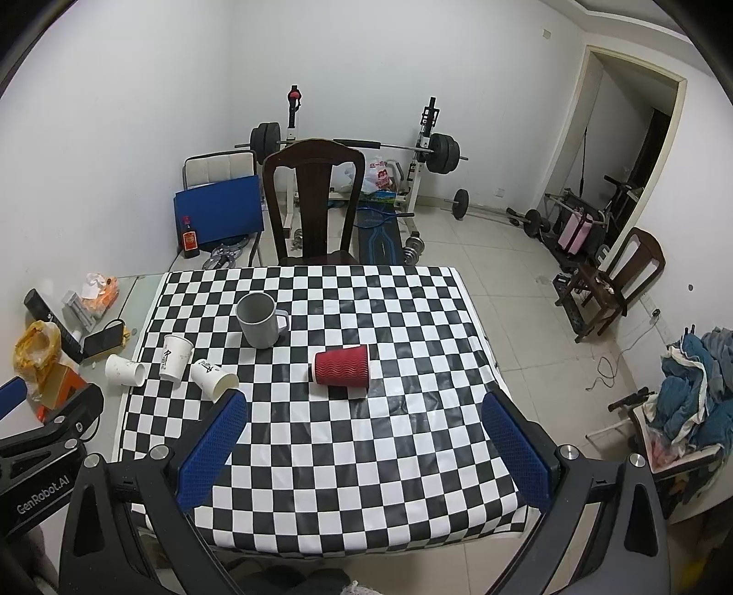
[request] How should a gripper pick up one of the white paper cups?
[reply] Grip it gently around the sides so the thin paper doesn't get crushed.
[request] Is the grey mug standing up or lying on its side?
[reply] Standing upright
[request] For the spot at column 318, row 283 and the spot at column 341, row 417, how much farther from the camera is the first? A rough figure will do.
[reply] ~9 inches
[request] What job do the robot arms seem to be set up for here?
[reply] Handling or sorting cups
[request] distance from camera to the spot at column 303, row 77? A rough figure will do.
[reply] ~58 inches
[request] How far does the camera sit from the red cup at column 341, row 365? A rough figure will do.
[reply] ~20 inches
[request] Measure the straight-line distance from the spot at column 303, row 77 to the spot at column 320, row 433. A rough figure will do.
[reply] ~86 inches
